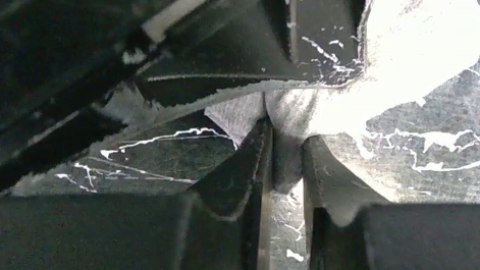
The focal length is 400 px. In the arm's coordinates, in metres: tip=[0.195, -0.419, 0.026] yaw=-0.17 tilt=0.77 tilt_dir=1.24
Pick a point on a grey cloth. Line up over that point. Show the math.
Grey cloth: pixel (427, 29)
Where the gripper would land: (290, 134)
Gap right in the image ≈ 0.039 m
Gap up in the image ≈ 0.039 m
Image right, in the arm's axes = (cos(yaw), sin(yaw)) = (cos(-0.17), sin(-0.17)) = (0.986, -0.169)
Image up, in the arm's axes = (-sin(yaw), cos(yaw)) = (0.169, 0.986)
Move = gap right × image right + gap up × image up = 0.039 × (0.986, -0.169) + 0.039 × (0.169, 0.986) = (0.045, 0.032) m
Goal = tip + move = (0.195, -0.419) + (0.045, 0.032) = (0.240, -0.387) m
Length of the move = √(0.045² + 0.032²) = 0.055 m
Already lined up (within 0.02 m)? 0.055 ≥ 0.02, so no
